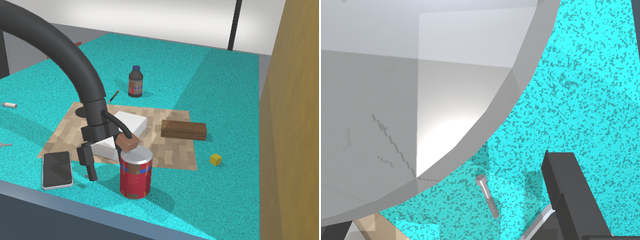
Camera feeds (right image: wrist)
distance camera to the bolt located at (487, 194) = 5.9 inches
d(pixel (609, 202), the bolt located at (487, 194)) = 4.0 inches
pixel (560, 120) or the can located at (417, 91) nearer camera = the can located at (417, 91)
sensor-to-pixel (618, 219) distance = 7.0 inches
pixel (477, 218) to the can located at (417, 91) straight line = 6.2 inches
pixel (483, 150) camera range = 5.8 inches
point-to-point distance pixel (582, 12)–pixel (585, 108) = 2.3 inches
